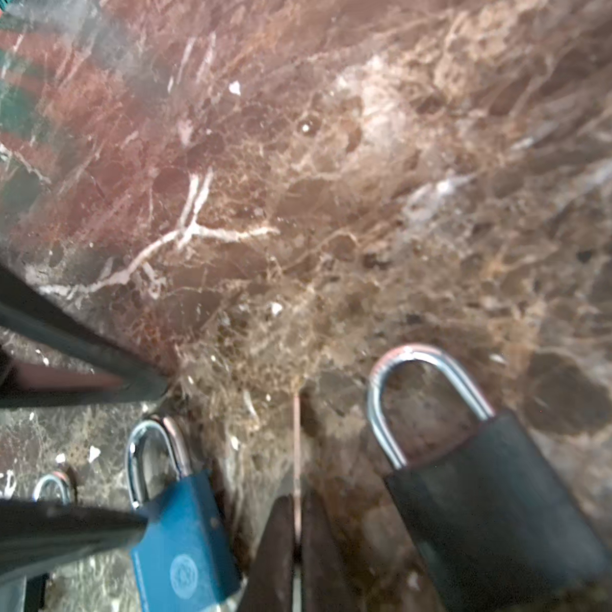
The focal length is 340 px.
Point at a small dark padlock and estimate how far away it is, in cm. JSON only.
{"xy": [507, 542], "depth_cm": 6.5}
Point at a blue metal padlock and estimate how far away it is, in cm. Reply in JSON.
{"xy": [187, 575], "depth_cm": 10.0}
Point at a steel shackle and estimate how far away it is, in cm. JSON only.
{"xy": [426, 353], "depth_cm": 8.2}
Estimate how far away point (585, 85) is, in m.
0.08
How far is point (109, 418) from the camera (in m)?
0.15
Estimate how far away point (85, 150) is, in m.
0.21
